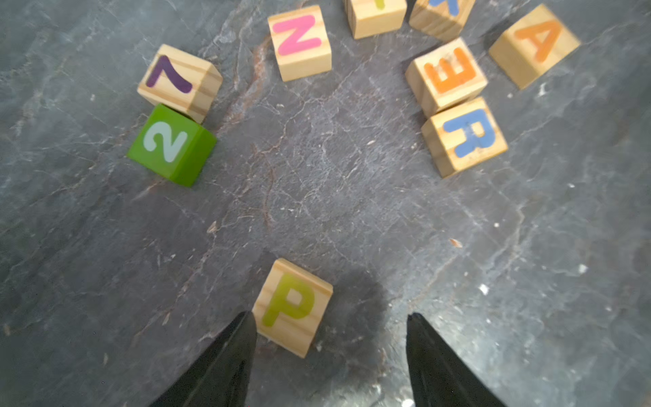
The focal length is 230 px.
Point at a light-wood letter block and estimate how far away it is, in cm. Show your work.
Pixel: (299, 36)
Endpoints: (274, 49), (327, 37)
Apparent span = sqrt((327 - 274)**2 + (49 - 37)**2) = 54 px
Physical span ~ 2.9 cm
Distance = focal length * physical span / apparent span = 230 * 2.9 / 54 = 12.4 cm
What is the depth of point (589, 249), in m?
0.120
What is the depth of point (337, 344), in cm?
11.4
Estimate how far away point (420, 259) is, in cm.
11.9
